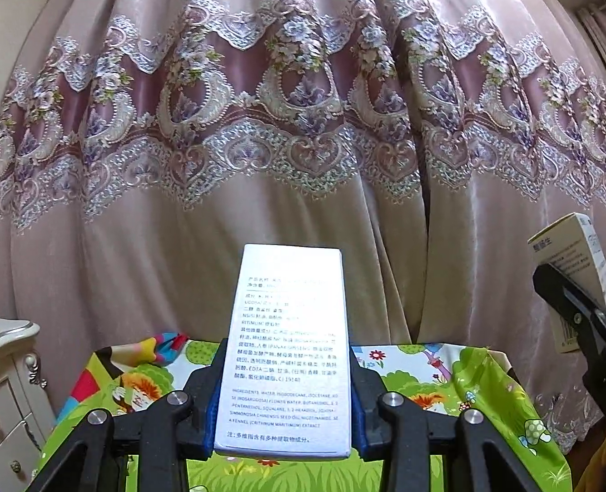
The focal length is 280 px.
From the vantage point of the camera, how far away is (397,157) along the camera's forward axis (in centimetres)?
61.0

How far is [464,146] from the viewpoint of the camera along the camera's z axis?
0.566m

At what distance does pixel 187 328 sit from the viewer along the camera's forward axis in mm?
719

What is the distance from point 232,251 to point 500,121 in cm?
79.4

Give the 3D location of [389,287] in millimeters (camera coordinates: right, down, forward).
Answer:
(222, 103, 691)

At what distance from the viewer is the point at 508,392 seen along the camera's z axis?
37.3 centimetres

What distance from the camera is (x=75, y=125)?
0.564 m

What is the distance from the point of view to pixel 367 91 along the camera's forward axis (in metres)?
0.626

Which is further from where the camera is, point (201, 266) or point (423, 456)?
point (201, 266)

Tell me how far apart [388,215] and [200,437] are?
0.662m

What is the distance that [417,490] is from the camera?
0.042 m

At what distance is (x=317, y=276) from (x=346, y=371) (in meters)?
0.040

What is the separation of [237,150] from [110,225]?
366 mm

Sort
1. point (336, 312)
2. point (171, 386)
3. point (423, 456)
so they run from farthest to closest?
point (171, 386)
point (336, 312)
point (423, 456)

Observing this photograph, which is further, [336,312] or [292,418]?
[336,312]

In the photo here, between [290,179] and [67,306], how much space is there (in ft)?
2.265

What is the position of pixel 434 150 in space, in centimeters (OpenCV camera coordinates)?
(30.8, -22.7, 58.2)

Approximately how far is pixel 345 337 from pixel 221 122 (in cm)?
63.4

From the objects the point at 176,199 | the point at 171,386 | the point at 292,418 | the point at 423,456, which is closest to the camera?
the point at 423,456

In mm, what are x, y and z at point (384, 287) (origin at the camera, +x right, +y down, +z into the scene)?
(209, 104, 692)

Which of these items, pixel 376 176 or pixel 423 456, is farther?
pixel 376 176

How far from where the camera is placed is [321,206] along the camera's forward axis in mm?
635

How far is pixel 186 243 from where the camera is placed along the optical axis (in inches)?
25.42
